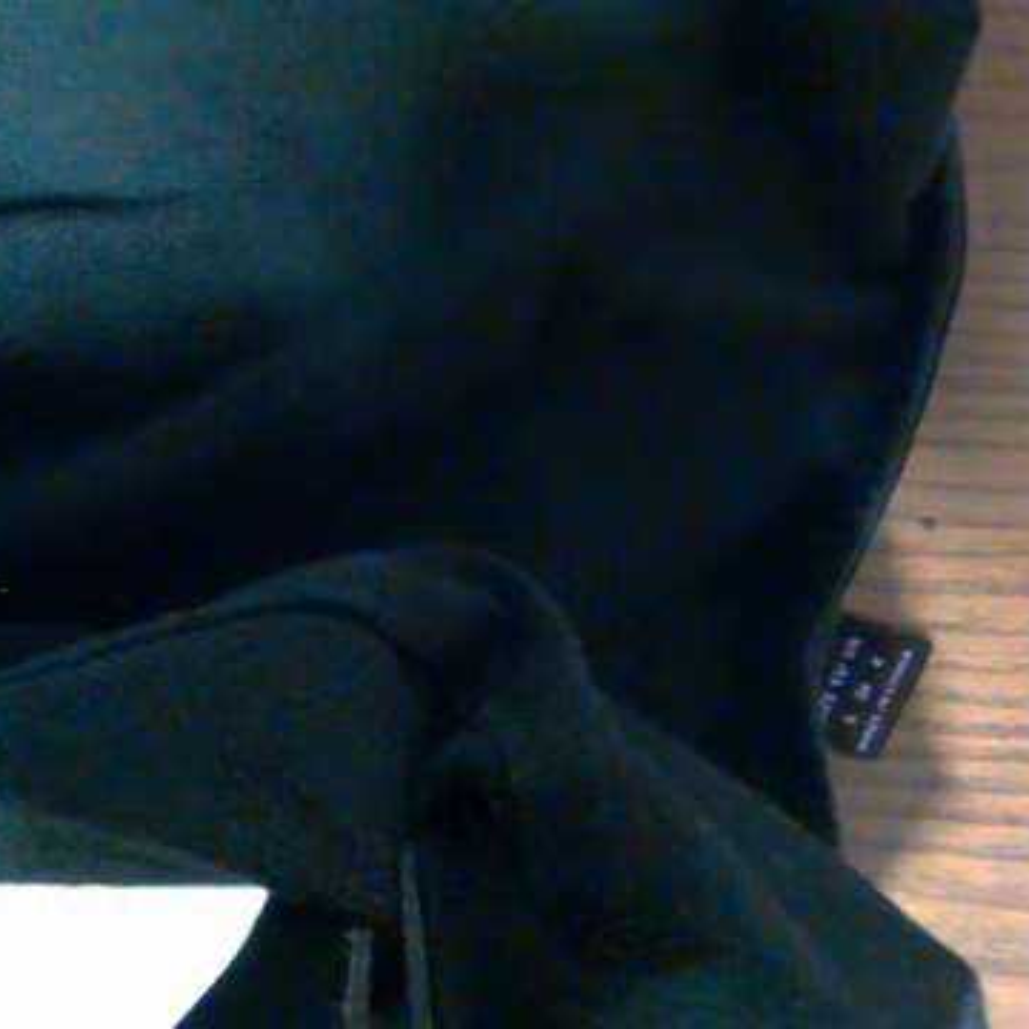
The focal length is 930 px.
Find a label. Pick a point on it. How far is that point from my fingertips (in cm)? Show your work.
Where the fingertips would meet: pixel (386, 851), depth ≈ 9.5 cm
Label: pixel (876, 655), depth ≈ 13.7 cm
Forward = object depth - fingertip depth = 13.7 - 9.5 = 4.2 cm
Right of the fingertips ≈ 7.2 cm
Down from the fingertips ≈ -1.3 cm
Total distance = √(forward² + right² + down²) = √(4.2² + 7.2² + (-1.3)²) = 8.4 cm
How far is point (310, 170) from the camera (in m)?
0.12
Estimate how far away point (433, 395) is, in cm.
13.3
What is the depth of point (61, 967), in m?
0.15
